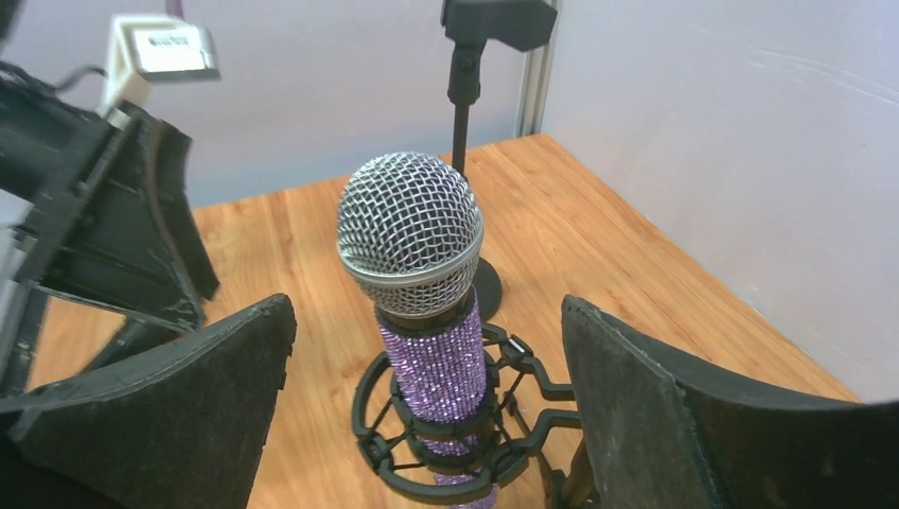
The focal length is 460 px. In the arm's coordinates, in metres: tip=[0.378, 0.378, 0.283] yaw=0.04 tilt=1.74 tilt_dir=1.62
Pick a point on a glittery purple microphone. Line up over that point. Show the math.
Glittery purple microphone: at (410, 223)
Going straight down, the gripper lands at: (426, 306)
Gap right in the image ≈ -0.006 m
Gap up in the image ≈ 0.009 m
Image right, in the arm's axes = (cos(yaw), sin(yaw)) = (cos(0.04), sin(0.04)) = (0.999, 0.040)
Image up, in the arm's axes = (-sin(yaw), cos(yaw)) = (-0.040, 0.999)
Move = gap right × image right + gap up × image up = -0.006 × (0.999, 0.040) + 0.009 × (-0.040, 0.999) = (-0.006, 0.009) m
Target = tip + move = (0.378, 0.378) + (-0.006, 0.009) = (0.372, 0.387) m
Distance to move = √((-0.006)² + 0.009²) = 0.011 m
Already lined up (within 0.02 m)? 0.011 < 0.02, so yes
